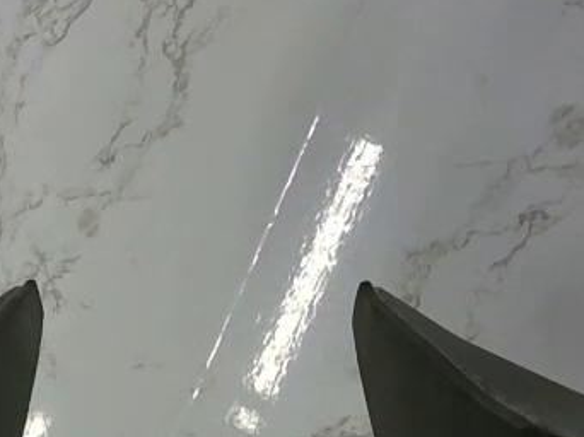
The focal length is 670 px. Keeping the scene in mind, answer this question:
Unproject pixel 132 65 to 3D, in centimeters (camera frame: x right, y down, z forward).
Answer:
(-6.9, -6.7, 28.4)

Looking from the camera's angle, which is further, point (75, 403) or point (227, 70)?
point (75, 403)

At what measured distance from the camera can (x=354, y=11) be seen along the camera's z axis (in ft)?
0.802

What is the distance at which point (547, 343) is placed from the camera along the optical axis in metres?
0.219

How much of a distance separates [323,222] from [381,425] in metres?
0.122

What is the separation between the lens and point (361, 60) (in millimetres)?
244

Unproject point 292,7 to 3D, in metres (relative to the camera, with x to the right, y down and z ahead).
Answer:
(0.000, -0.080, 0.254)

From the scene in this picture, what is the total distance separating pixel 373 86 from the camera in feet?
0.793

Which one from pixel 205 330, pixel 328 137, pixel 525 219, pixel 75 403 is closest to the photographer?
pixel 525 219

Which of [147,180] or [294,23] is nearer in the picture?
[294,23]

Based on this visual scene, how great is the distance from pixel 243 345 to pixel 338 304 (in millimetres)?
43

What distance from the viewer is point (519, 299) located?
0.222m

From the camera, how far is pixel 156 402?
0.277 meters

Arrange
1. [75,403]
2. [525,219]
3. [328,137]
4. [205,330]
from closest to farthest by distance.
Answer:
[525,219] < [328,137] < [205,330] < [75,403]

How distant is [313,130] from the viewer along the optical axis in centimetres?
25.0

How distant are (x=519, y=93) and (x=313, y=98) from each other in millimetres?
70

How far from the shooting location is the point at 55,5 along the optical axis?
0.991 ft

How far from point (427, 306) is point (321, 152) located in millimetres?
66

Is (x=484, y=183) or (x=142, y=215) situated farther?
(x=142, y=215)

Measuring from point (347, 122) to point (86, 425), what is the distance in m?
0.177

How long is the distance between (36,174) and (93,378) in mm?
99

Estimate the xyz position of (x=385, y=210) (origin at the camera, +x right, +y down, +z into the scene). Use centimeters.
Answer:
(3.2, -0.3, 24.0)

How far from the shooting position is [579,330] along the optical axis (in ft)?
0.708
